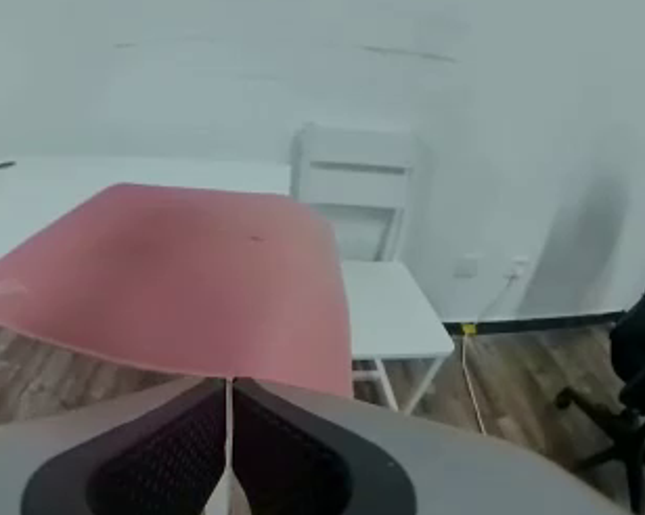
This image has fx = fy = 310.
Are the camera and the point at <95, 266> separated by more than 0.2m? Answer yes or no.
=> yes
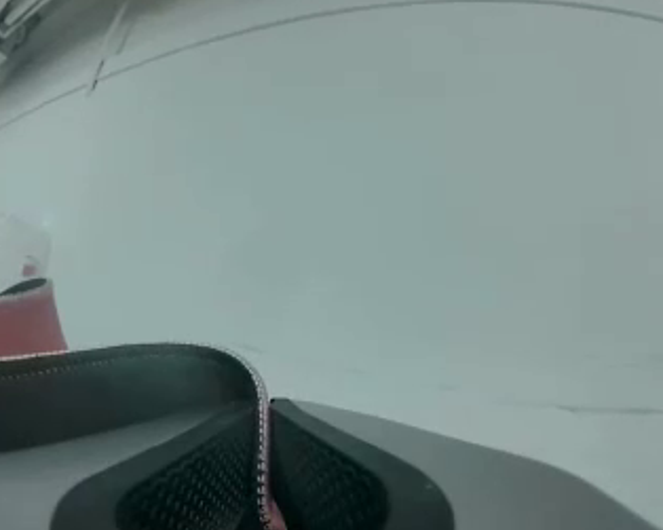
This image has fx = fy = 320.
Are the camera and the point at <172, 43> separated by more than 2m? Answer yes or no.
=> no
